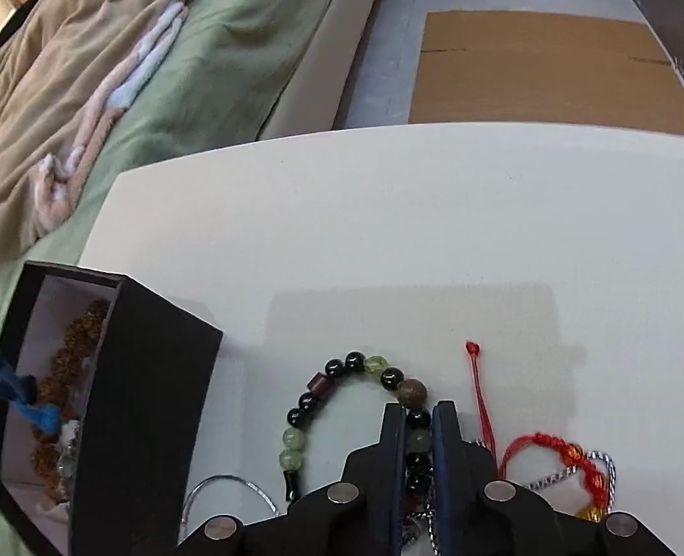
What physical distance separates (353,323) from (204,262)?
3.40 inches

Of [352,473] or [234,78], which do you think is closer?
[352,473]

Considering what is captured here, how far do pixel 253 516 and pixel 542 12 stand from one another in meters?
1.29

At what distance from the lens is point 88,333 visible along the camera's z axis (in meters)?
0.17

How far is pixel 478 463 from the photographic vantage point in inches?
3.35

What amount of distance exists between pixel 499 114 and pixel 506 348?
2.478 feet

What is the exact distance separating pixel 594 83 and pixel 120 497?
3.311 feet

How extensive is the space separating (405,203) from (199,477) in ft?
0.47

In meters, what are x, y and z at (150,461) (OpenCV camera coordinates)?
(-0.075, 0.065, 0.125)

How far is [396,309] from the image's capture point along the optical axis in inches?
5.60

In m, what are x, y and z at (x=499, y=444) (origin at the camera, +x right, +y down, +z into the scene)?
(0.049, 0.053, 0.110)

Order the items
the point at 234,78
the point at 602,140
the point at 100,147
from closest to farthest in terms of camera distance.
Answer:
the point at 602,140 → the point at 100,147 → the point at 234,78

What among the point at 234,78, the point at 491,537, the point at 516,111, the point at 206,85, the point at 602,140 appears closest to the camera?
the point at 491,537

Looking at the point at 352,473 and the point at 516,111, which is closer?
the point at 352,473

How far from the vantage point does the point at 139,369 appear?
0.404 ft

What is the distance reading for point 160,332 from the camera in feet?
0.43

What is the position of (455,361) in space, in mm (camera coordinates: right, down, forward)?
(38, 28, 127)

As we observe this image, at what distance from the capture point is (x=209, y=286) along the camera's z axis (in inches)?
7.03

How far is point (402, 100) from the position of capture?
83.3 cm

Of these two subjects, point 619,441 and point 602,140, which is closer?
point 619,441

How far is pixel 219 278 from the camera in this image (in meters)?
0.18

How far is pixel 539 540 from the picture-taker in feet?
0.18

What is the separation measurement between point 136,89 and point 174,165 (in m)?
0.20
